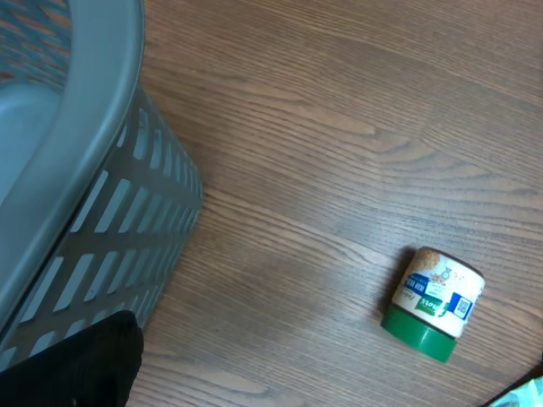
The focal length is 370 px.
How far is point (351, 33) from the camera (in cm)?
40.1
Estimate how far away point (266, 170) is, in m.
0.379
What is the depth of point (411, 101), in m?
0.395
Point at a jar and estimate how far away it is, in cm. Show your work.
Location: (439, 289)
Endpoints: (410, 346), (455, 260)
Apparent size = √((455 − 410)² + (346 − 260)²) = 97 px
Actual size ≈ 8.2 cm
Depth = focal length × actual size ÷ apparent size = 370 × 8.2 ÷ 97 = 31.3 cm
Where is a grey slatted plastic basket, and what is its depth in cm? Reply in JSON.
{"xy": [82, 184], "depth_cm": 9.9}
